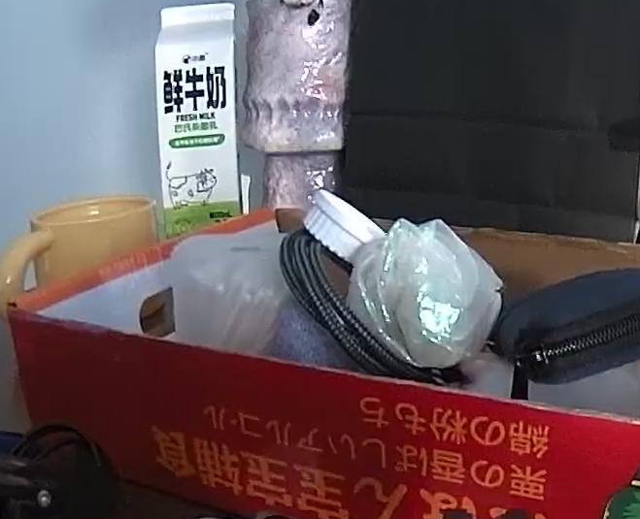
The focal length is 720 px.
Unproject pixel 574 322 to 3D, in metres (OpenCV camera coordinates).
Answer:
(0.081, 0.020, 0.221)

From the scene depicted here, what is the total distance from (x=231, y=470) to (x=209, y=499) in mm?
22

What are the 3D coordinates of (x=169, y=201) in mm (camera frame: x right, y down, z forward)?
(-141, -56, 664)

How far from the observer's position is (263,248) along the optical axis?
0.337m

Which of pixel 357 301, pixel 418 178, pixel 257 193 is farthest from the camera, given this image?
pixel 257 193

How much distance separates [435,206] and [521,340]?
0.371 m

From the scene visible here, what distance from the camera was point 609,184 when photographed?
0.506 metres

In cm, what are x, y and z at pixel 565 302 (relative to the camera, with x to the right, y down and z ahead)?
(8.3, 1.4, 23.4)

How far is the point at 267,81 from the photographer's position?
2.113ft

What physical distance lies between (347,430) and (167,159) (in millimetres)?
480

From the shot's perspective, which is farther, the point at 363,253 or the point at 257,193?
the point at 257,193

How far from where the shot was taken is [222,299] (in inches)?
13.02

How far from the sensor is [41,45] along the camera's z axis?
1.015m

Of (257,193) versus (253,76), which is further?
(257,193)

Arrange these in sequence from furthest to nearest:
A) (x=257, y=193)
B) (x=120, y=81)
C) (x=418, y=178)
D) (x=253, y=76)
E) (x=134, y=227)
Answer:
(x=120, y=81) > (x=257, y=193) > (x=253, y=76) > (x=418, y=178) > (x=134, y=227)

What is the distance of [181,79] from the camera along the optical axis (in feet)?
2.098

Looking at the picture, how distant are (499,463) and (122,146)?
84.8 cm

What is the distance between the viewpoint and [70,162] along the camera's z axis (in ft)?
3.355

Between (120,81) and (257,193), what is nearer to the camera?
(257,193)

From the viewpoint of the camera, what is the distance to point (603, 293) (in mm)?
228

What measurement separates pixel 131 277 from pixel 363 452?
0.195m

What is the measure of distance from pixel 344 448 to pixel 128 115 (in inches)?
31.47

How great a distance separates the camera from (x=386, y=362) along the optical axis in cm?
28.5
